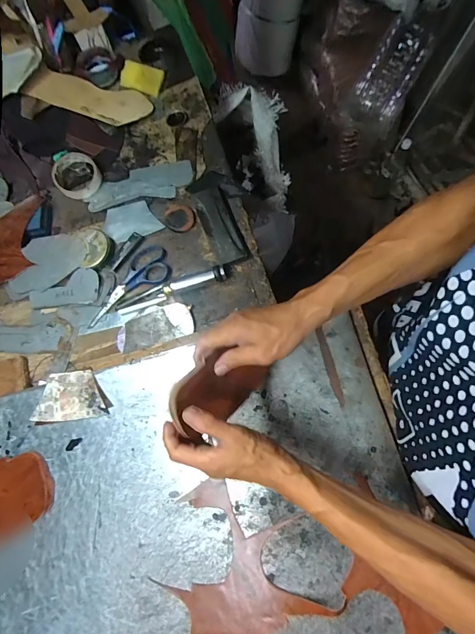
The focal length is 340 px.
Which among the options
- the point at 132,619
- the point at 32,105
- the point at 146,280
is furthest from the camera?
the point at 32,105

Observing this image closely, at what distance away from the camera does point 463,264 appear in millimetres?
285

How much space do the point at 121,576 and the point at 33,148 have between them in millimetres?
775

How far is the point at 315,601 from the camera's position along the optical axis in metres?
0.414

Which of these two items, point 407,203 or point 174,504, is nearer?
point 174,504

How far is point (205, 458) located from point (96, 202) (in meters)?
0.540

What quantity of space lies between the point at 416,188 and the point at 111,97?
1.294 meters

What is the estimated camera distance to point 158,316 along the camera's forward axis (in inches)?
22.28

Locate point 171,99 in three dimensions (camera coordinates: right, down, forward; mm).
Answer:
(-141, -464, 732)

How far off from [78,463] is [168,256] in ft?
1.158

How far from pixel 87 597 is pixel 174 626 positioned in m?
0.124

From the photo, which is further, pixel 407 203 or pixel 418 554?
pixel 407 203

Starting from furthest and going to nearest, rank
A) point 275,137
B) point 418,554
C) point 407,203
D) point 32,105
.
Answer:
point 407,203, point 275,137, point 32,105, point 418,554

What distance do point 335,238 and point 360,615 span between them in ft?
4.641

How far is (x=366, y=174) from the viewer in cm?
154.1

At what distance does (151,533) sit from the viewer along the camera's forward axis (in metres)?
0.466

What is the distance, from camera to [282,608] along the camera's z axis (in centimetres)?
42.1

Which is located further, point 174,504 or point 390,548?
point 174,504

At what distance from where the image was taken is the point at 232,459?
0.351m

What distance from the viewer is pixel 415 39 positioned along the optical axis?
1237mm

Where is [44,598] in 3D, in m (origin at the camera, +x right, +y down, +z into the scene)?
(-0.260, 0.380, 0.463)

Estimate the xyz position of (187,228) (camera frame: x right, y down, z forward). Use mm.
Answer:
(-89, -158, 609)

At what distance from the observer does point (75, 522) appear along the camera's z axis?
486 mm
